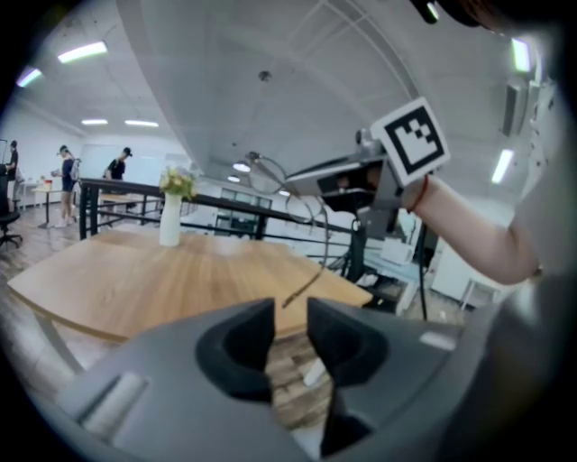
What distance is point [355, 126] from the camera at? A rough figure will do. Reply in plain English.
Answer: The estimated depth of point [355, 126] from the camera is 111 in.
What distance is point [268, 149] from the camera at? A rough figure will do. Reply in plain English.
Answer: The estimated depth of point [268, 149] from the camera is 171 in.
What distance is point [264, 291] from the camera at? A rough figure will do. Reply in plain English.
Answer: The estimated depth of point [264, 291] from the camera is 16 in.
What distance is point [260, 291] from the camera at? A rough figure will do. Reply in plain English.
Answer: The estimated depth of point [260, 291] from the camera is 15 in.
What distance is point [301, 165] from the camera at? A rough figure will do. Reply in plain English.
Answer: The estimated depth of point [301, 165] from the camera is 212 in.
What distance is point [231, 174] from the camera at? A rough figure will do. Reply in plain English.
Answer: The estimated depth of point [231, 174] from the camera is 233 in.
